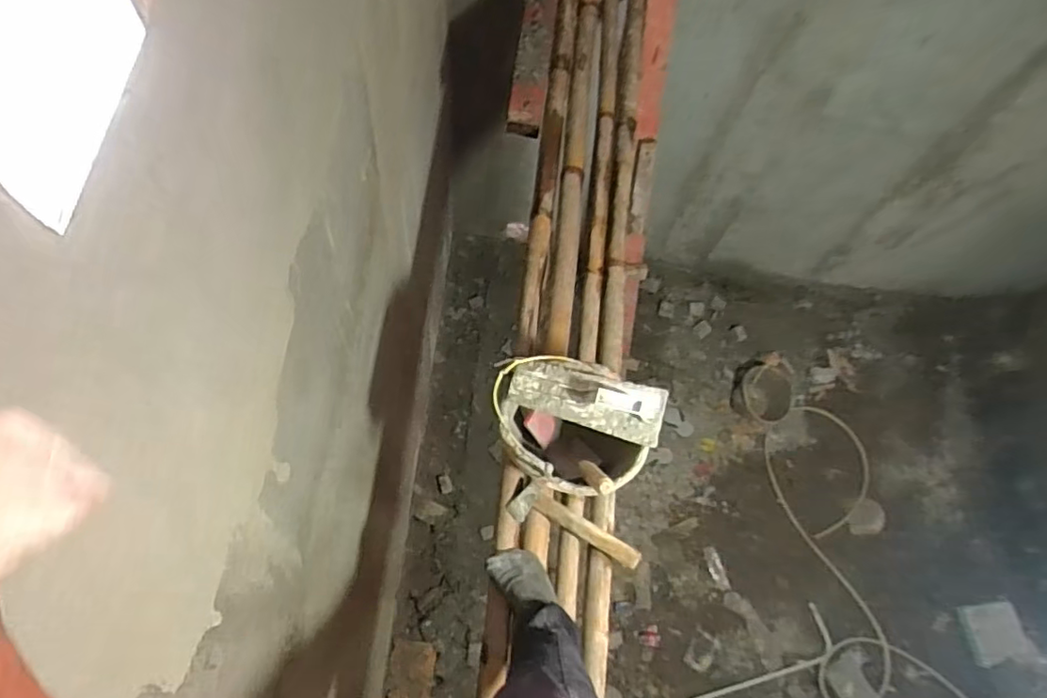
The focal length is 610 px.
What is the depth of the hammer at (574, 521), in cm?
124.0
